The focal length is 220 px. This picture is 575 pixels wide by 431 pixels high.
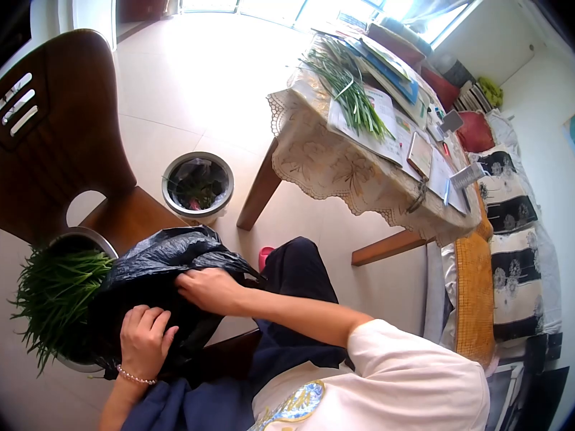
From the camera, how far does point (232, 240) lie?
3.318 feet

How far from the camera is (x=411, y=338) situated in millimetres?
192

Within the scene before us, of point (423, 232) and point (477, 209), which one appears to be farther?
point (477, 209)

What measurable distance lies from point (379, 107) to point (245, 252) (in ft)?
2.664

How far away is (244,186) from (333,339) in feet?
3.175

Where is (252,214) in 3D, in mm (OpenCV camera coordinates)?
(-137, -4, 862)

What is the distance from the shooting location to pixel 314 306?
1.028 feet

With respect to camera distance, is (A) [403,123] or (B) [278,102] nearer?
(B) [278,102]

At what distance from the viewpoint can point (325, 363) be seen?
37.3 cm

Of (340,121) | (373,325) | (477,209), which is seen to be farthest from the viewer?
(477,209)

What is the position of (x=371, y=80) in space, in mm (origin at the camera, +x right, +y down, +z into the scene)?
(252, -412, 545)

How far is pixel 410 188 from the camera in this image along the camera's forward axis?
1.350 ft

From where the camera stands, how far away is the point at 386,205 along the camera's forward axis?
465mm

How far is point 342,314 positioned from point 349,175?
281 millimetres

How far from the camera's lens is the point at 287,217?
3.715 ft

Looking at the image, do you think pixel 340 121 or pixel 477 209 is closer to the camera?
pixel 340 121

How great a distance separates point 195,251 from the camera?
0.353 metres

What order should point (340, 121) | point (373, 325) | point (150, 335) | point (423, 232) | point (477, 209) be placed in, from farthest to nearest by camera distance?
point (477, 209), point (423, 232), point (340, 121), point (373, 325), point (150, 335)

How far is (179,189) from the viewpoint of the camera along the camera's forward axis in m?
0.825

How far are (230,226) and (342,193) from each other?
67.0cm

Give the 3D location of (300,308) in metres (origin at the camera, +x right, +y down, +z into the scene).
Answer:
(0.020, 0.139, 0.309)

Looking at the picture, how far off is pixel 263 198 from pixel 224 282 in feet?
1.515

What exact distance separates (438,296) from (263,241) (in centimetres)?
109.6
